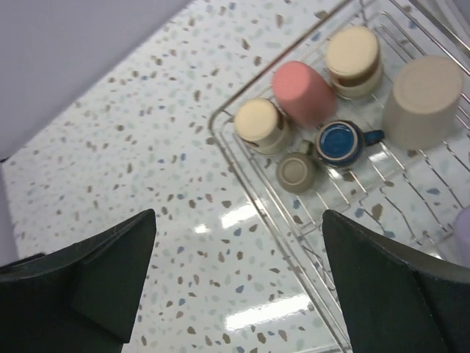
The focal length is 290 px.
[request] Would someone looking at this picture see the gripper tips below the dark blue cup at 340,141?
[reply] Yes.
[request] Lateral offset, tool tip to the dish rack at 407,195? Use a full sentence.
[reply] Centering the tool tip on the dish rack calls for a sideways translation of 246 millimetres right.
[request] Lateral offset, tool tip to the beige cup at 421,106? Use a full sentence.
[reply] Centering the tool tip on the beige cup at 421,106 calls for a sideways translation of 180 millimetres right.
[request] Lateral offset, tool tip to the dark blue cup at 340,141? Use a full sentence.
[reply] Centering the tool tip on the dark blue cup at 340,141 calls for a sideways translation of 126 millimetres right.
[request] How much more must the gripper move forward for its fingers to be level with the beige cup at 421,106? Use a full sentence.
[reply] In the pointing direction, the distance still to close between the jaws and the beige cup at 421,106 is 156 millimetres.
